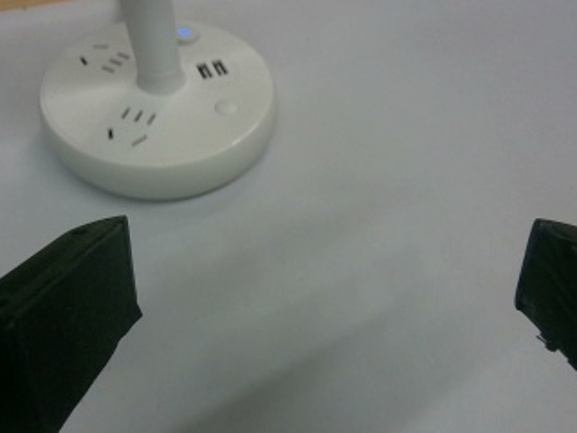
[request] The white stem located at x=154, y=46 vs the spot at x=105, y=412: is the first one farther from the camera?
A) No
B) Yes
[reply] B) Yes
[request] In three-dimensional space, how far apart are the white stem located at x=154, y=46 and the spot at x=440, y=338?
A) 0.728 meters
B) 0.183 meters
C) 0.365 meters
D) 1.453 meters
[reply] B) 0.183 meters
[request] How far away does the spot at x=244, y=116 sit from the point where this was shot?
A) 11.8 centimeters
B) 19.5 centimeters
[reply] B) 19.5 centimeters
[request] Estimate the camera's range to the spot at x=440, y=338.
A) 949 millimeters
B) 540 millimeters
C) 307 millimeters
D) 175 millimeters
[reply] D) 175 millimeters
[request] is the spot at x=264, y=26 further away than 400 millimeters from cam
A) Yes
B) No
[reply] B) No
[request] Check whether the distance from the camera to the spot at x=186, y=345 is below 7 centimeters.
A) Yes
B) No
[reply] B) No
